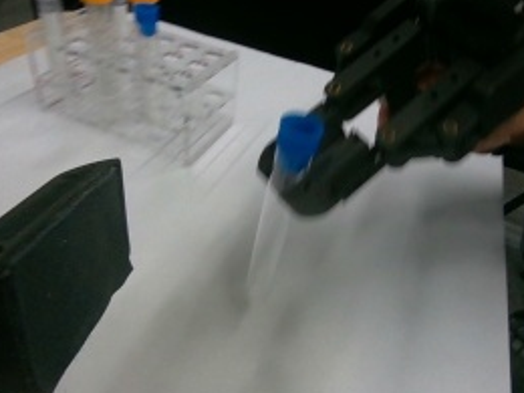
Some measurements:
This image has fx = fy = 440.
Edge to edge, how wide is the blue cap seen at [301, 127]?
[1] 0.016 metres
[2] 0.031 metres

1

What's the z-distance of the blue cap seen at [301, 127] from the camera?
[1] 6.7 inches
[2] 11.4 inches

1

